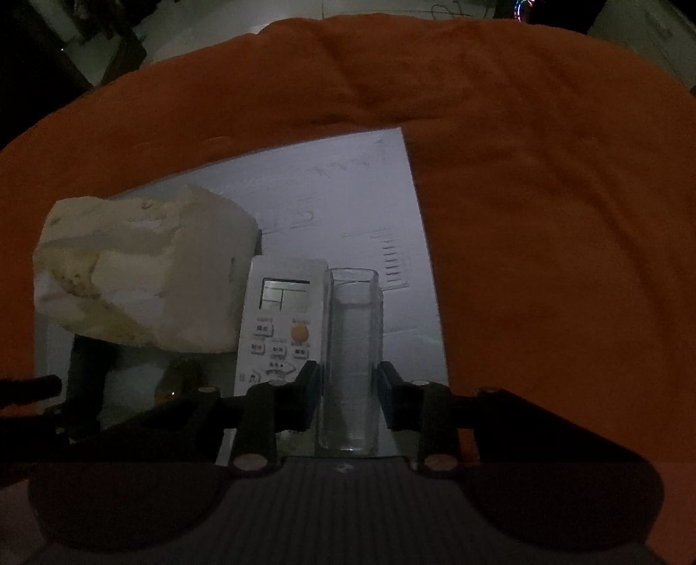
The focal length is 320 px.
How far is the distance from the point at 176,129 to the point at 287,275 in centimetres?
21.2

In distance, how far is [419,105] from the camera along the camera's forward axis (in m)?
0.239

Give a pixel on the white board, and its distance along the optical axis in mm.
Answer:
[348, 204], 201 mm

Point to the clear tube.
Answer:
[351, 360]

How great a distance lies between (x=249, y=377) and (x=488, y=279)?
168mm

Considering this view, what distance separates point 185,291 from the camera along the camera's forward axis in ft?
0.468

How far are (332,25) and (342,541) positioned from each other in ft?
1.298

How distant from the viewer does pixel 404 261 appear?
0.187m

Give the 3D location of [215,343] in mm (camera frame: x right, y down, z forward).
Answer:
(-74, 27, 168)

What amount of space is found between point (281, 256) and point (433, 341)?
0.105 m

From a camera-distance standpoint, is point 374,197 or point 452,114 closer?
point 374,197

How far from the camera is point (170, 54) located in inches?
36.95

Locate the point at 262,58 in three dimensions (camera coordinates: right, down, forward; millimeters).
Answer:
(-89, -244, 261)

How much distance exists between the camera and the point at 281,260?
0.631ft

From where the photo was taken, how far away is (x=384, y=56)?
24.8cm

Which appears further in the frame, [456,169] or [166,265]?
[456,169]

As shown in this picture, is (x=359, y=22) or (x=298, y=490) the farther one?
(x=359, y=22)

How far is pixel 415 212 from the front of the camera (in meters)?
0.193

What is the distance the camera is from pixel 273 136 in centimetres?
24.4
